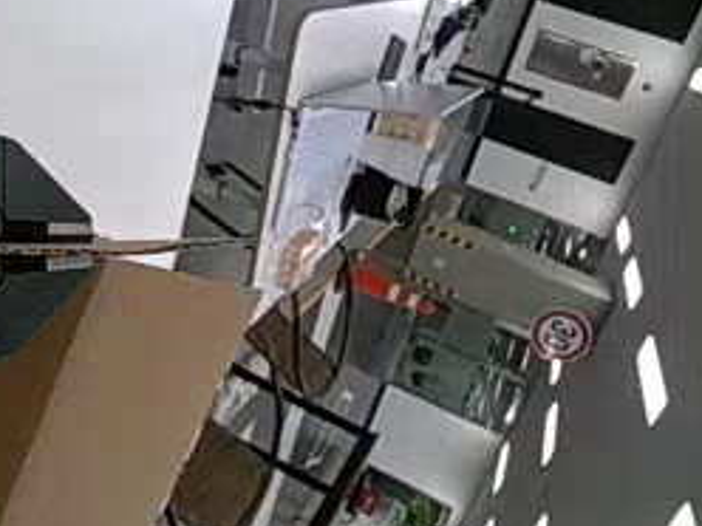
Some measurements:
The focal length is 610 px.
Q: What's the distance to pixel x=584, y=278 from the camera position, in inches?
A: 327.8 inches
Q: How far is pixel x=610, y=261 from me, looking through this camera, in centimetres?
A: 946.3 centimetres
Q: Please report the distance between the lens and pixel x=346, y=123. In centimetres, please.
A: 122.4 centimetres
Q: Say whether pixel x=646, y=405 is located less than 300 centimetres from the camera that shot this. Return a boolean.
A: false
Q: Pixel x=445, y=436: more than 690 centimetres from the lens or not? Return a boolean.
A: true
